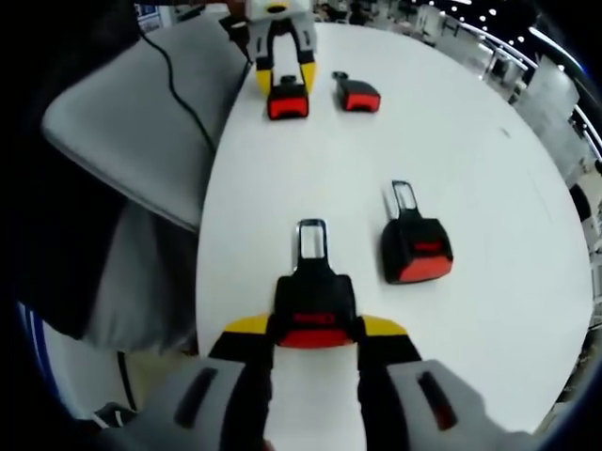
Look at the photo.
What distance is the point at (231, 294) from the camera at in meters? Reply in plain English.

I'd say 0.136 m.

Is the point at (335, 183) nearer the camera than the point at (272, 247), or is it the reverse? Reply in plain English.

The point at (272, 247) is nearer the lens.

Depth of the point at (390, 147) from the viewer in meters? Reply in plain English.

0.198 m.

